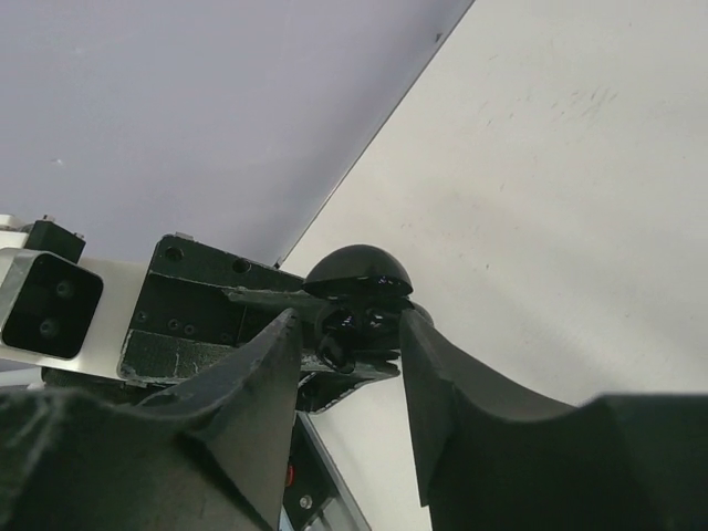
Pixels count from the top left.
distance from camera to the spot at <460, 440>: 75mm
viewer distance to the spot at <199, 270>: 205mm
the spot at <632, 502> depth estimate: 35mm
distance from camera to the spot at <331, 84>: 662mm
